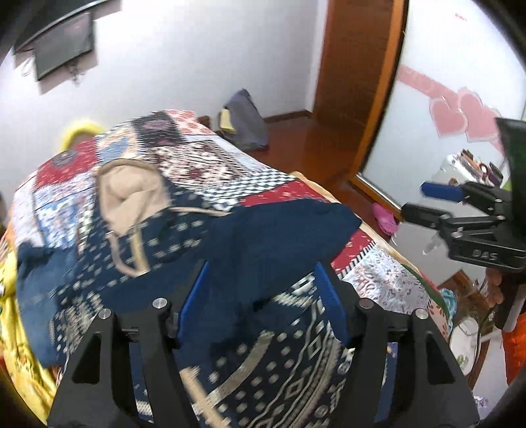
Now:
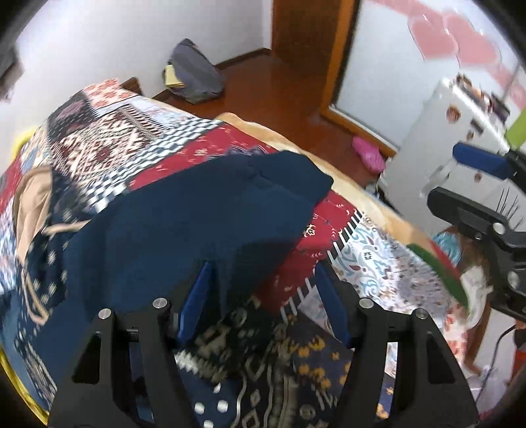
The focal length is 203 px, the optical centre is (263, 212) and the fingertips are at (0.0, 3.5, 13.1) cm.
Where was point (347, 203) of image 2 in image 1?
[368, 236]
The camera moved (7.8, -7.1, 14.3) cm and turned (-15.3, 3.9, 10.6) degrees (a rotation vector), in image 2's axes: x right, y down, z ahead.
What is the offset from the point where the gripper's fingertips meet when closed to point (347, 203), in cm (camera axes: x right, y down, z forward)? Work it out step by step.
Same point in image 1: (368, 236)
Lens distortion: large, but it has little effect on this depth
Corrected for the turn = (368, 236) rotated by (15.3, -3.9, -10.6) degrees = (350, 164)
Parallax in y = 164 - 203 = -39 px
Pixels from centre = 164 - 212 = -48 px
Depth = (focal length * move down - pixels from centre * move ahead) / parallax = (203 * (-7.1) - (-48) * 14.3) / (-39) = (-1441.3 - (-686.4)) / (-39) = -754.9 / (-39) = 19.4 cm
Right of the camera ≈ 8.5 cm
Down from the camera ≈ -0.9 cm
From the fingertips = (right, down, depth) - fingertips = (8.5, -0.9, 19.4) - (0.0, 3.5, 13.1) = (8.5, -4.4, 6.3) cm
Between the fingers? no
